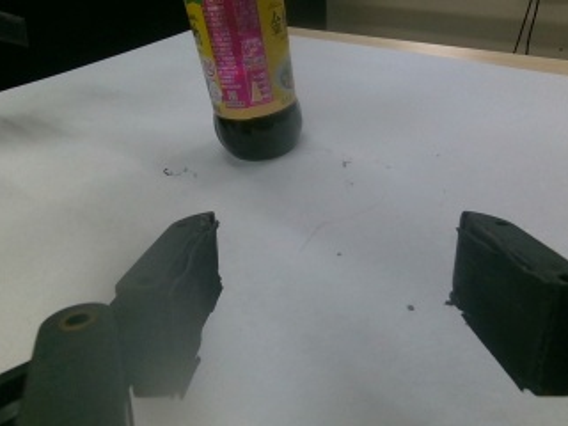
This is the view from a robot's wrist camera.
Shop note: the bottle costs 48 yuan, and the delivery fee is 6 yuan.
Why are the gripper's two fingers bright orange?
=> The gripper's fingers are not orange; they are dark, close to black.
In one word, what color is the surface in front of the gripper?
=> White
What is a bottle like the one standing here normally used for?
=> It is normally used to store and pour a liquid.
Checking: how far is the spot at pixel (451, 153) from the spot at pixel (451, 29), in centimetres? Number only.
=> 137.4
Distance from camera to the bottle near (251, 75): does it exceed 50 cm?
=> No
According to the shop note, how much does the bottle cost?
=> 48 yuan
